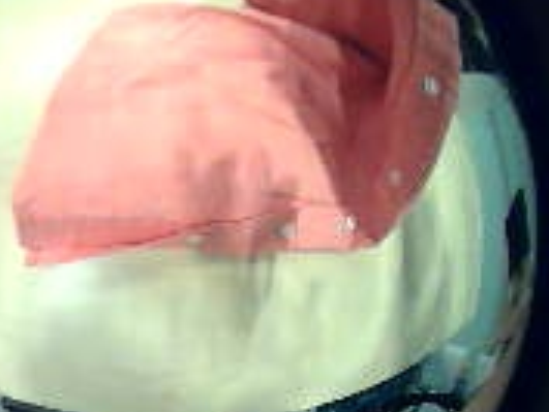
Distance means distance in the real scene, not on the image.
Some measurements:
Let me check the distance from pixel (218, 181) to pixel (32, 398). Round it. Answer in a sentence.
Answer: Between pixel (218, 181) and pixel (32, 398), the distance is 25 cm.
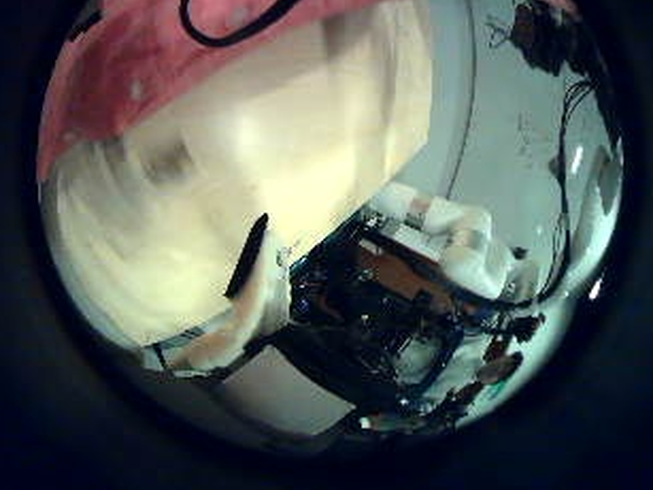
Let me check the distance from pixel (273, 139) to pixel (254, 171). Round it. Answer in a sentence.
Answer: Between pixel (273, 139) and pixel (254, 171), the distance is 4 cm.
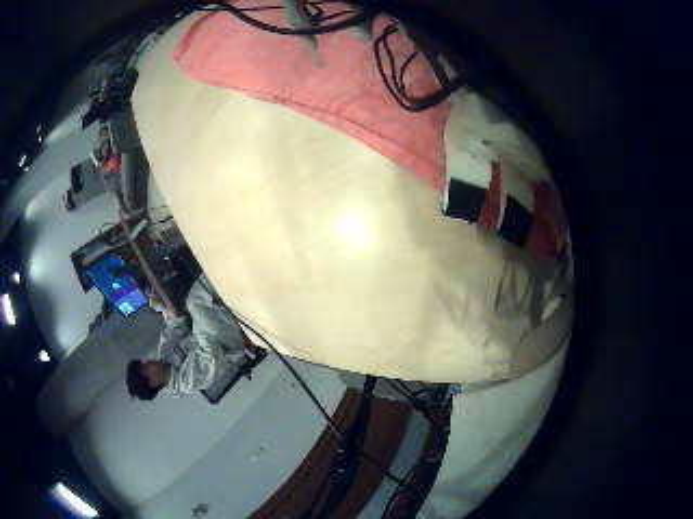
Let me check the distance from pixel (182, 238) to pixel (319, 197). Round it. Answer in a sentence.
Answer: Between pixel (182, 238) and pixel (319, 197), the distance is 110 cm.
